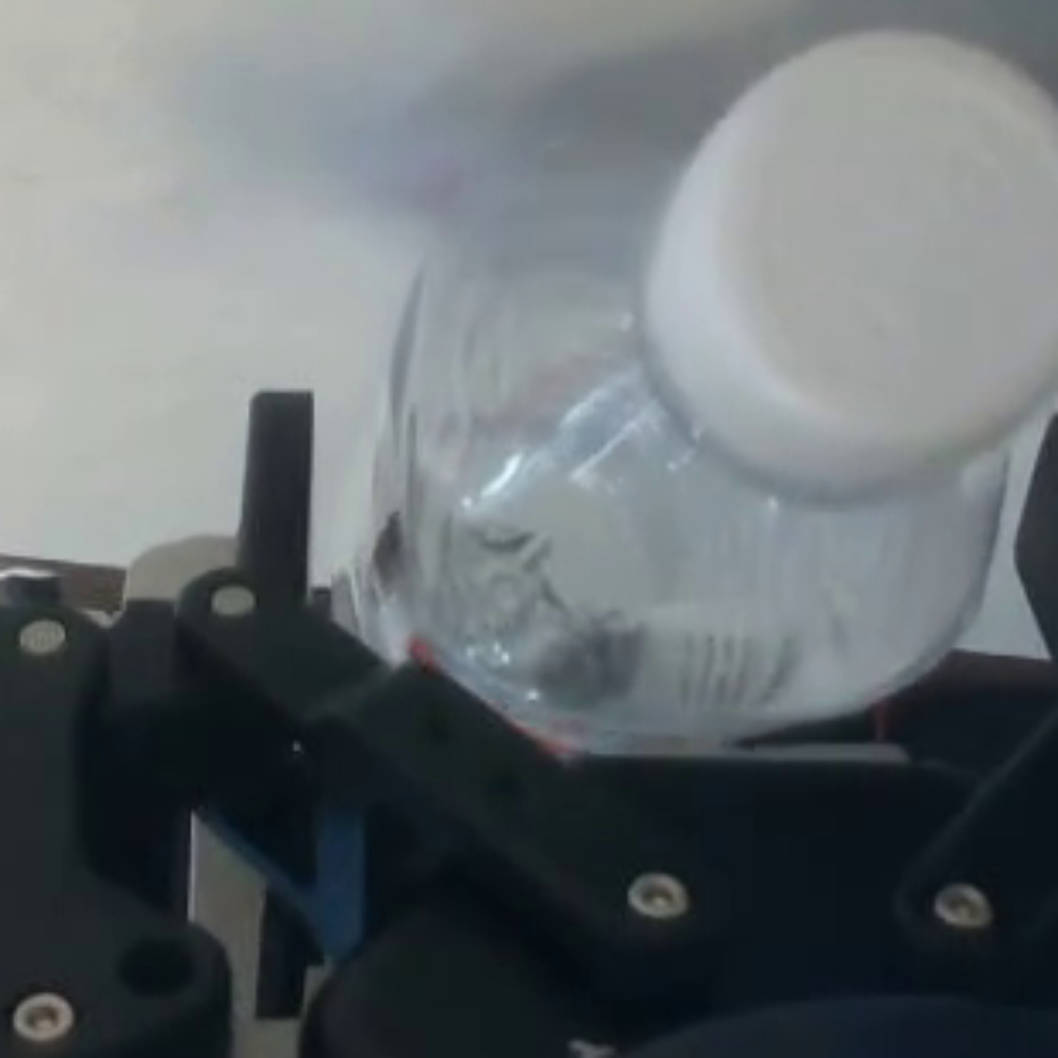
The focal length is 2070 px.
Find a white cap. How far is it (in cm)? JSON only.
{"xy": [868, 264], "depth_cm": 15.1}
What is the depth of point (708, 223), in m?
0.152
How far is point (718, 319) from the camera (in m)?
0.153
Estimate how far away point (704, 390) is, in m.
0.160
